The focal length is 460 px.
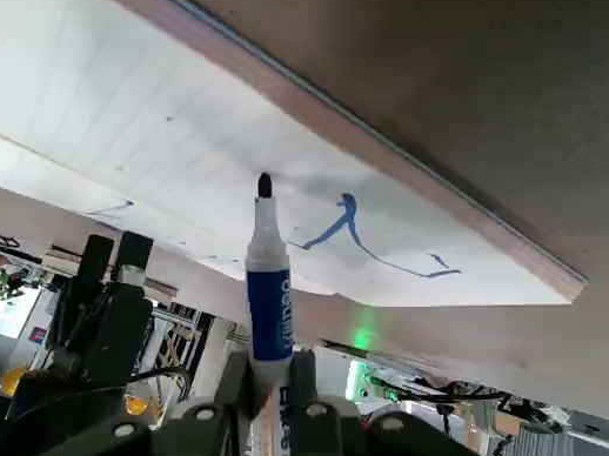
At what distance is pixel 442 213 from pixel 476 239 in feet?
0.060

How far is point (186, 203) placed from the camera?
19.7 cm

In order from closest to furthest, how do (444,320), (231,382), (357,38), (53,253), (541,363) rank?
(357,38) → (231,382) → (444,320) → (541,363) → (53,253)

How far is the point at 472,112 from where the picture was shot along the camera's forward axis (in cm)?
9.7

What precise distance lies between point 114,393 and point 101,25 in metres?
0.294

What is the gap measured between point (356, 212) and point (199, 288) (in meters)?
0.562

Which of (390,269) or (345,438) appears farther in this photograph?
(390,269)

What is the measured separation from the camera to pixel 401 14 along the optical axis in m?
0.078

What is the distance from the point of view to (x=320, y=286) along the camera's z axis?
272 millimetres

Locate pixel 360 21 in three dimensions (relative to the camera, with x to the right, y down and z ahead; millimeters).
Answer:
(10, -38, 82)

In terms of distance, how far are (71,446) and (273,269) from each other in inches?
2.53

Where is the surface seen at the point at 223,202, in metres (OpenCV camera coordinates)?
(-0.032, -0.010, 0.180)

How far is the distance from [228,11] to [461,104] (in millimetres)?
52

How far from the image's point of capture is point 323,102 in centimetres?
10.7

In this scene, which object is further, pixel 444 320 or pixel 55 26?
pixel 444 320

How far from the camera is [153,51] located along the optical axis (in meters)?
0.099

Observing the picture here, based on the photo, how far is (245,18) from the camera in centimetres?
9.0

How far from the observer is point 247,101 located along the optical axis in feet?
0.355

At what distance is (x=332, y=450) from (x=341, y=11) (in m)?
0.084

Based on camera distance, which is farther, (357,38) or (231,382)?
(231,382)

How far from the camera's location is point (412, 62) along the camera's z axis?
88mm

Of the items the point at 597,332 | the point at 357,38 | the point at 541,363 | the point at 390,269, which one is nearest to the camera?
the point at 357,38

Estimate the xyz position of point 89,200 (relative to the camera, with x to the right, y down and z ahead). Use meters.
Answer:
(-0.106, -0.014, 0.222)
